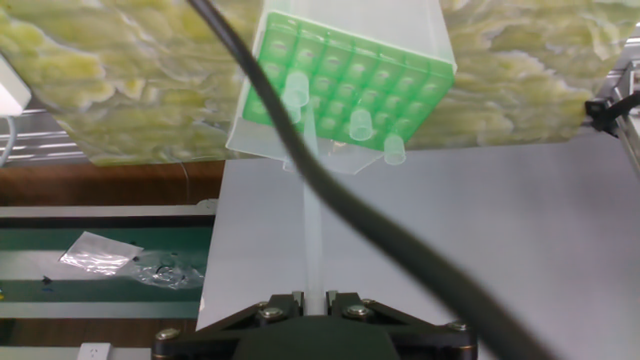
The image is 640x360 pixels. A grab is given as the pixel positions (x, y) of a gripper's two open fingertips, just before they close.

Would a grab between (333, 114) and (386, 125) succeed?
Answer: Yes

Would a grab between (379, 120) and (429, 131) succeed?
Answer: No

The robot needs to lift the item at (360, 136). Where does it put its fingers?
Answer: [[336, 114], [383, 127]]

